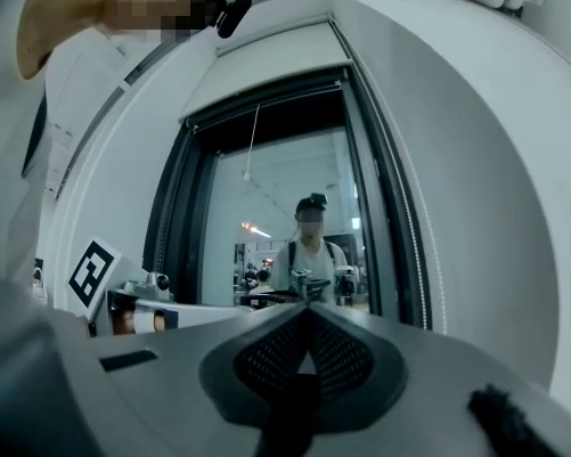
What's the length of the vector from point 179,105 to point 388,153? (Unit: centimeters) 84.6 centimeters.
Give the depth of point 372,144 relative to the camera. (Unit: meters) 0.353 meters.
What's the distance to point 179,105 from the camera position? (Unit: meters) 0.606 meters.
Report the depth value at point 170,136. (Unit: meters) 0.587 meters.
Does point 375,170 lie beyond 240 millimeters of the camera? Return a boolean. True
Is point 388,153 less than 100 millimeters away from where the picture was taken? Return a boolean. False
